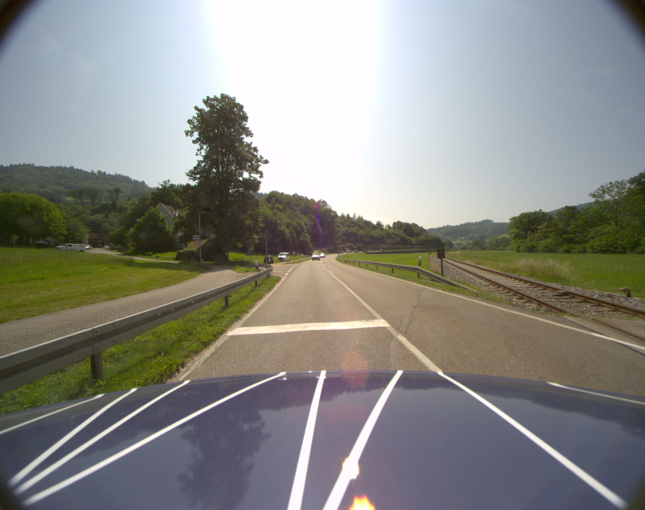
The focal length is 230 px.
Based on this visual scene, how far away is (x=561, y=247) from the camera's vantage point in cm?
6754

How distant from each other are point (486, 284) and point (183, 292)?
14948mm

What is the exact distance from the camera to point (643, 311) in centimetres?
613

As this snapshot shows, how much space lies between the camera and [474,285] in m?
11.8

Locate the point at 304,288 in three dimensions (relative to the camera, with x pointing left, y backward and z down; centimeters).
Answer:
(92, -1111, 153)

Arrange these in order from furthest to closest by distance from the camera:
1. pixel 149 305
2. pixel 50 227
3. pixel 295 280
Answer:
pixel 50 227, pixel 295 280, pixel 149 305

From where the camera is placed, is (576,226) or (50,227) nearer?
(50,227)

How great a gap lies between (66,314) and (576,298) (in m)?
15.3

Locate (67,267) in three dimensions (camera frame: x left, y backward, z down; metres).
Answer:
(15.16, -13.42, 0.60)

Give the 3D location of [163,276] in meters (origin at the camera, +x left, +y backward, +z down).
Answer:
(10.25, -14.51, 1.21)

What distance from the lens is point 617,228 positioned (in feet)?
162

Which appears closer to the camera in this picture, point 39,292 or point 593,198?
point 39,292

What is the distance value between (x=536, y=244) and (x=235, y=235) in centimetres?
9723

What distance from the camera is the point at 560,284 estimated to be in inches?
469

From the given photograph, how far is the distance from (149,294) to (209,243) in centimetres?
3304

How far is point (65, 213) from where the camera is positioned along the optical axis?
178 feet

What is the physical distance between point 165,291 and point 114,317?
174 inches

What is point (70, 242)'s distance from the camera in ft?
189

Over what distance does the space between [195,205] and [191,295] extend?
90.5 feet

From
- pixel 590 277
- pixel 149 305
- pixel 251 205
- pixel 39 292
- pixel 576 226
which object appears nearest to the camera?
pixel 149 305

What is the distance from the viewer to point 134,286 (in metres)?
10.4

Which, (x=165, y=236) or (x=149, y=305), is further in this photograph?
(x=165, y=236)

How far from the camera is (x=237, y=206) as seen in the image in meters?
35.8
